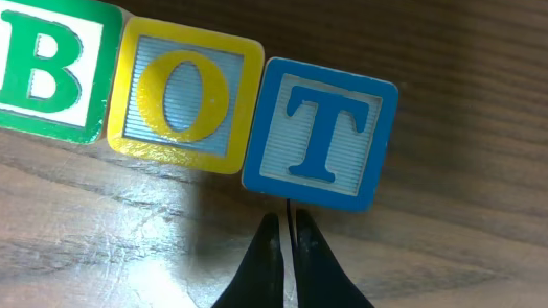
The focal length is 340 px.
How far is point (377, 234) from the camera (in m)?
0.109
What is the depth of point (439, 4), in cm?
10.3
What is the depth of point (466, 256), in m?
0.112
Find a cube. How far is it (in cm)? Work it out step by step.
Location: (326, 108)
Edges: (254, 121), (386, 150)
Span in pixels = √((386 - 254)² + (150 - 121)²) = 135 px
Actual span ≈ 3.0 cm
Depth = focal length × actual span / span in pixels = 340 × 3.0 / 135 = 7.6 cm
